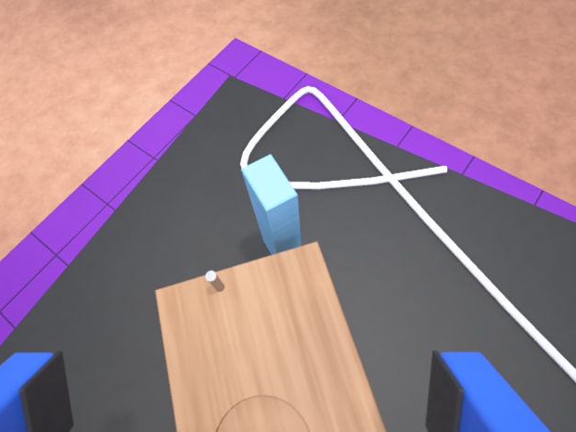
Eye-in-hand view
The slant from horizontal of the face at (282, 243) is 90 deg.
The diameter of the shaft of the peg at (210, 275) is 0.4 centimetres.
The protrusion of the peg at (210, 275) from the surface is 1.8 centimetres.
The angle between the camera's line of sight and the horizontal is 64 deg.
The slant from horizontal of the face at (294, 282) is 0 deg.
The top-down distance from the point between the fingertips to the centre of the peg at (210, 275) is 5.0 centimetres.
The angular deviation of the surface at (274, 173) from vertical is 90 deg.
